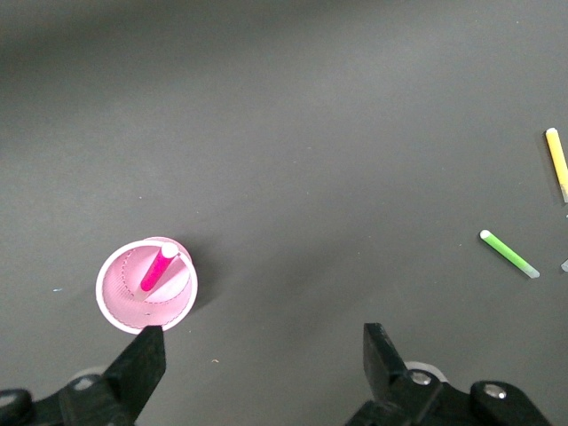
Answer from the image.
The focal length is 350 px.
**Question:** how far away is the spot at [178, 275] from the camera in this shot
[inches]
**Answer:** 15 in

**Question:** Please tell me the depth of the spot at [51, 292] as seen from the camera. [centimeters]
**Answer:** 37 cm

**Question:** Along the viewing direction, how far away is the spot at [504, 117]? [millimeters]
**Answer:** 549 mm

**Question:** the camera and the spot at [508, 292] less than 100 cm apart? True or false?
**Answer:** true

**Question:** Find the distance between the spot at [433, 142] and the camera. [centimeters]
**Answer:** 51 cm

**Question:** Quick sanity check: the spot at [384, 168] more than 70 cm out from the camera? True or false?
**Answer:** false

